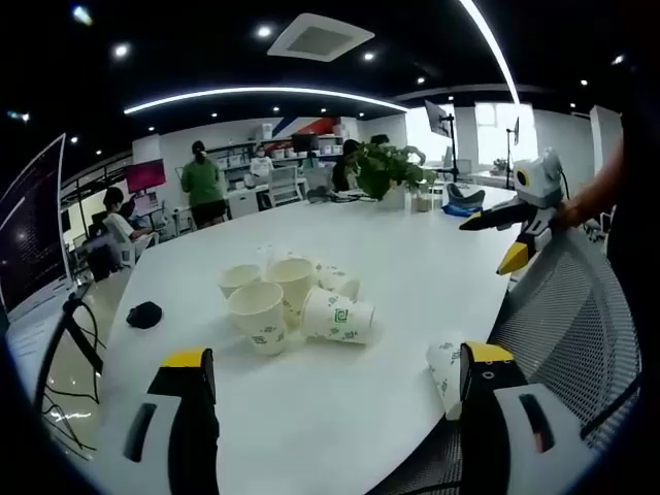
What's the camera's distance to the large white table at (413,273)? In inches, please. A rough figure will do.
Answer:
17 inches
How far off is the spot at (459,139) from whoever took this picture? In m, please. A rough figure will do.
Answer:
4.23 meters
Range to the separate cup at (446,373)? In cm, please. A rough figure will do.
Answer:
17 centimeters
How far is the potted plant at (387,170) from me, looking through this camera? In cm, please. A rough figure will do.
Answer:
83 centimeters
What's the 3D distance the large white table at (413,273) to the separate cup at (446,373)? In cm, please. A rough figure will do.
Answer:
27 centimeters
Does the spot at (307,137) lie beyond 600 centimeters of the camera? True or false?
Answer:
False
